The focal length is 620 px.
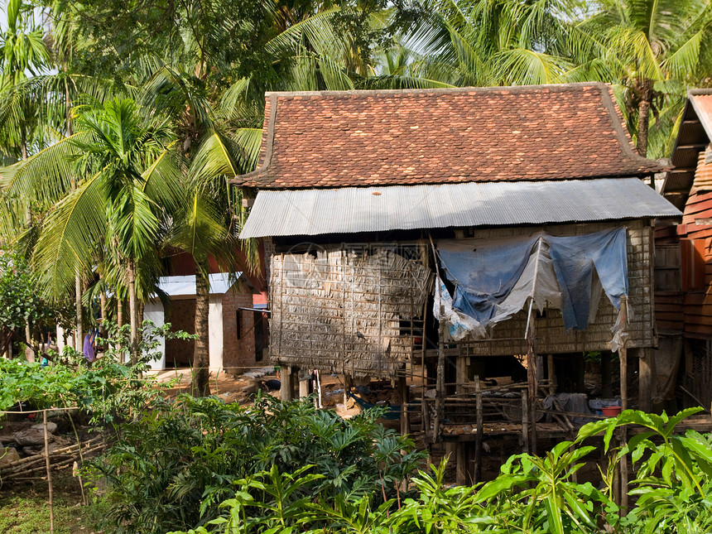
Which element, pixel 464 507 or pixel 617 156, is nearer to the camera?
pixel 464 507

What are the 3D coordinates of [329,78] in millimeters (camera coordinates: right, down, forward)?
(-621, -4492, 14727)

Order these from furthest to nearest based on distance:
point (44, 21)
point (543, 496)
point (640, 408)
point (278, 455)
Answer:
point (44, 21) → point (640, 408) → point (278, 455) → point (543, 496)

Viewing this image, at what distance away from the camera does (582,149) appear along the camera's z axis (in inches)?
412

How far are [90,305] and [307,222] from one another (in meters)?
6.17

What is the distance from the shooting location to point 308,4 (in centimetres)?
830

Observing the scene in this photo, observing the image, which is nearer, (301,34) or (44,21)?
(44,21)

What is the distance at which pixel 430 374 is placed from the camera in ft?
40.0

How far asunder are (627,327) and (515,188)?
2724mm

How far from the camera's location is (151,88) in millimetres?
12117

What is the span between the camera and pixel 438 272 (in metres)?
8.84

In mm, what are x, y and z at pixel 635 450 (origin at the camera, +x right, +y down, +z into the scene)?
(1057, 695, 2340)

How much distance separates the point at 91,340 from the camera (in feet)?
44.1

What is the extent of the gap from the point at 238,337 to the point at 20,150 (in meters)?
7.57

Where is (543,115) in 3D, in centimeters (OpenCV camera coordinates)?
(344, -278, 1135)

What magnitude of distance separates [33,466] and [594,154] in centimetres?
970

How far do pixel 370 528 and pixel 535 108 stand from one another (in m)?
10.5

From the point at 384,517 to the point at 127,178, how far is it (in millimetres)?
6346

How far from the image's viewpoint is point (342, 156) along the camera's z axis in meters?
10.6

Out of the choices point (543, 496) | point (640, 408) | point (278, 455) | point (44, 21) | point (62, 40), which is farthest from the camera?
point (62, 40)

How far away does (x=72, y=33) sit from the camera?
10.7 meters

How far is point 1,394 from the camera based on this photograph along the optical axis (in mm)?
5973
